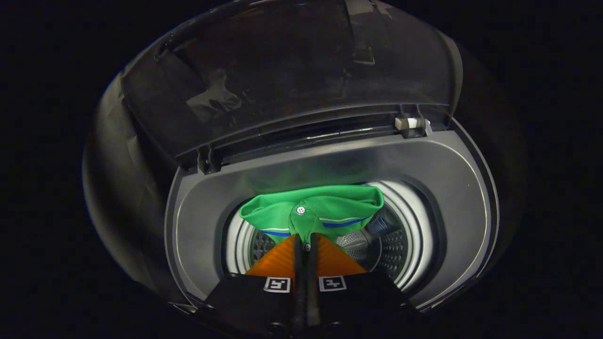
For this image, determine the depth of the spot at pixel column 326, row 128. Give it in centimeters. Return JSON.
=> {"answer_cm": 14.5}
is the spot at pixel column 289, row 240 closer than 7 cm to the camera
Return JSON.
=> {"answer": false}
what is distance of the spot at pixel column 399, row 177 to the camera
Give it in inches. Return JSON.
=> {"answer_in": 6.5}
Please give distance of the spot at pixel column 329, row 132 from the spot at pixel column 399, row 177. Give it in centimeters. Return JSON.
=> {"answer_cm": 11.0}
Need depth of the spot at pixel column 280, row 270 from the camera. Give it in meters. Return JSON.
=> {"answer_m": 0.077}
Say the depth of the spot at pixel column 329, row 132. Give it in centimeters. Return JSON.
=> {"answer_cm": 14.8}
